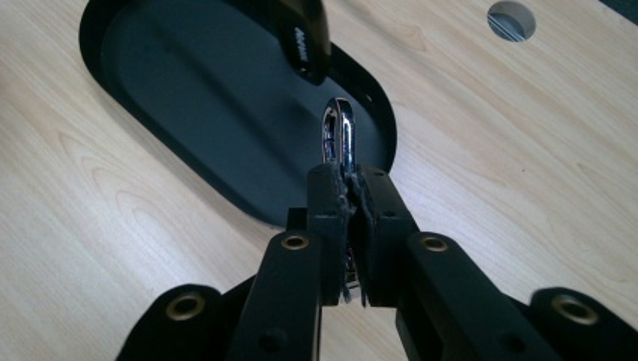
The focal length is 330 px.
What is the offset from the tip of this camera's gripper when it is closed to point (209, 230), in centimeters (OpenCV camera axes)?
(-9.6, 3.4, 14.9)

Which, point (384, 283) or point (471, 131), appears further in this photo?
point (471, 131)

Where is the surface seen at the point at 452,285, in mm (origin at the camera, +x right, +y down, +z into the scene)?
(24, 19, 60)

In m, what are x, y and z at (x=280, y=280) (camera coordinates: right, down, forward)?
(-0.007, 0.019, 0.061)

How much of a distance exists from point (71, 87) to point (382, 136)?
0.28 m

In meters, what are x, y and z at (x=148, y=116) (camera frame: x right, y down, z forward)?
(-0.147, -0.055, 0.281)

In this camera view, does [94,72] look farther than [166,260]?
Yes

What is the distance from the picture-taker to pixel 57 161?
26.9 centimetres

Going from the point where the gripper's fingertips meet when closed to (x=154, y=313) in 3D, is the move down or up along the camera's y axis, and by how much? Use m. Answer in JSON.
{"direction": "down", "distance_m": 0.017}

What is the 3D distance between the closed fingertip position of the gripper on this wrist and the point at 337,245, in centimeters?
3.4

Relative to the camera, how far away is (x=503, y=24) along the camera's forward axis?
333mm

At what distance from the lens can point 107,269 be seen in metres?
0.25

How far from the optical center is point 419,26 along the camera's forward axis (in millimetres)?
321

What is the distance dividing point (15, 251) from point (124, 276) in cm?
8.6

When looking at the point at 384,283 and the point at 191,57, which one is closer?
the point at 384,283

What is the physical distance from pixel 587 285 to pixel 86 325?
0.39 meters

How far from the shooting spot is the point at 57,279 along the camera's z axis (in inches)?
9.73

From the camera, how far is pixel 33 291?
24.4cm

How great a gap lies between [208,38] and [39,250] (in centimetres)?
22.4

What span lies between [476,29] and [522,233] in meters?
0.20

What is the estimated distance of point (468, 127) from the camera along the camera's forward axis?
0.970ft

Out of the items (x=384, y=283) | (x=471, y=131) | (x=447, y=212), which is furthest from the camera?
(x=471, y=131)

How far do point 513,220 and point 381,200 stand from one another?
24.5 centimetres

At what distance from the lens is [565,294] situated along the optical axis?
0.198ft

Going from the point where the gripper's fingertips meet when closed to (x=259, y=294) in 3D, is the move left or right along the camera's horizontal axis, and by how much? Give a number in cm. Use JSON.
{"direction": "left", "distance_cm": 1.9}

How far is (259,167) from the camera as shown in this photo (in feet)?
0.90

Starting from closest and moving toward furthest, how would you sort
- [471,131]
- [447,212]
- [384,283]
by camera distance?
1. [384,283]
2. [447,212]
3. [471,131]
